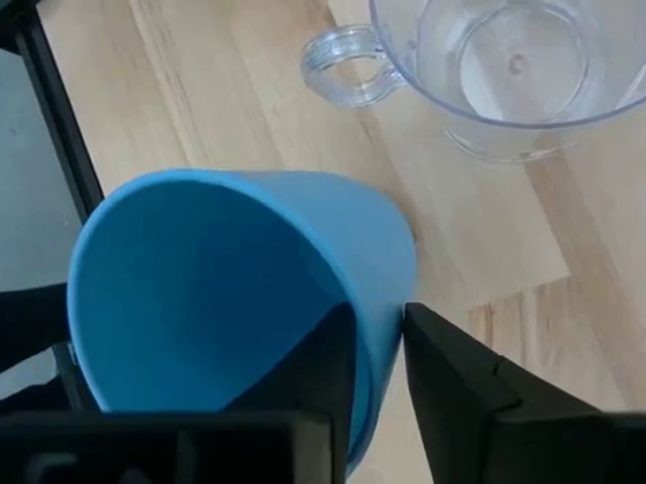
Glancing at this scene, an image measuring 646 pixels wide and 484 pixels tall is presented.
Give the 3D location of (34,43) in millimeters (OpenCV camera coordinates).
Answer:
(-164, -113, 254)

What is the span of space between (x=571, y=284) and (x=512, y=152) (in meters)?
0.056

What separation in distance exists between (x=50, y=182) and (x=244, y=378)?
9.14 inches

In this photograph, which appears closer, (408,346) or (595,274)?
(408,346)

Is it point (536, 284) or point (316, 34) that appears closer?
point (536, 284)

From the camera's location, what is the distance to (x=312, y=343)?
0.080 m

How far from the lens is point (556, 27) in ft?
0.524

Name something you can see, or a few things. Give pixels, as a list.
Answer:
- blue cup [240, 291]
- clear glass cup [549, 61]

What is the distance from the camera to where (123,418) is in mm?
35

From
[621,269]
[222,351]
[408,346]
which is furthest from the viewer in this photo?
[621,269]

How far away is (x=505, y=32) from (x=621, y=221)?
0.277 feet

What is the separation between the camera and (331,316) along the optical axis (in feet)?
0.308

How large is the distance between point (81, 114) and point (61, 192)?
5.8 centimetres

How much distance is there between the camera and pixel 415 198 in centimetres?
18.2

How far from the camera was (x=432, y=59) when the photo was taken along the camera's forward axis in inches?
6.95

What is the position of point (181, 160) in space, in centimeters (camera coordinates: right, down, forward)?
(-7.1, -4.1, 22.3)

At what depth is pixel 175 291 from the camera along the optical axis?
0.410ft

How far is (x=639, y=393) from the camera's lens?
15.4cm
